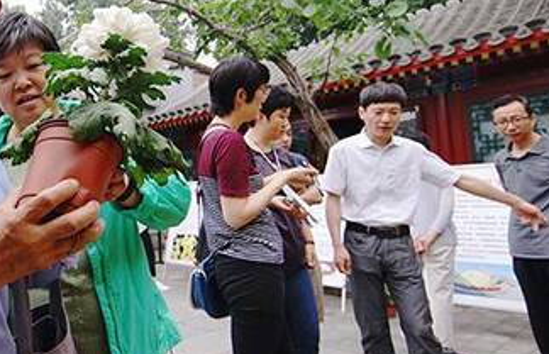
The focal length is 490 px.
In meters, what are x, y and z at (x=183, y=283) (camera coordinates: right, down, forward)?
(-1.47, 1.72, 7.63)

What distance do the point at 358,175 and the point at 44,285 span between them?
7.30 feet

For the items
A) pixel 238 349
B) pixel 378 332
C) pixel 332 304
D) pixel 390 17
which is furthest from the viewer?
pixel 332 304

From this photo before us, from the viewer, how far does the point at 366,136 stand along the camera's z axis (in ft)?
10.1

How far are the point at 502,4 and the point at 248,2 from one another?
5.44 metres

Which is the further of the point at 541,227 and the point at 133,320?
the point at 541,227

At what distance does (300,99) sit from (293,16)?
3.44ft

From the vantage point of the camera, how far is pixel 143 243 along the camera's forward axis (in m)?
1.41

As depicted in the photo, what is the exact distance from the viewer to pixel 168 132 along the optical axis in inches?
399

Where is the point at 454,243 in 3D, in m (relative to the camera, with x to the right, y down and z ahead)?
(1.52, 0.58, 4.28)

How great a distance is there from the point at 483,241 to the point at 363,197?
263cm

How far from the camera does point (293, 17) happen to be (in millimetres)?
5118

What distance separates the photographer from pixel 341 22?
482cm

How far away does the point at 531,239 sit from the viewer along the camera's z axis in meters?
3.25

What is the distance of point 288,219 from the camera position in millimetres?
2502

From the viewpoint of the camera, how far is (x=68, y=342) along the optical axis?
3.26ft

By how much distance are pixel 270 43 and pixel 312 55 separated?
562cm

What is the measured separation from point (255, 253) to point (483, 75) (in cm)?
591

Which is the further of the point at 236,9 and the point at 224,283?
the point at 236,9

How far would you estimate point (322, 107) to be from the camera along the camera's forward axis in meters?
8.39

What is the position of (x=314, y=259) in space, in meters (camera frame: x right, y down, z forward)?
(0.26, 0.56, 3.25)

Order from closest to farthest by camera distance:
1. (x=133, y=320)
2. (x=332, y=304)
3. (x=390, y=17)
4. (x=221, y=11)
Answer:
(x=133, y=320), (x=390, y=17), (x=221, y=11), (x=332, y=304)

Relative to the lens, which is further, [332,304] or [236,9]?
[332,304]
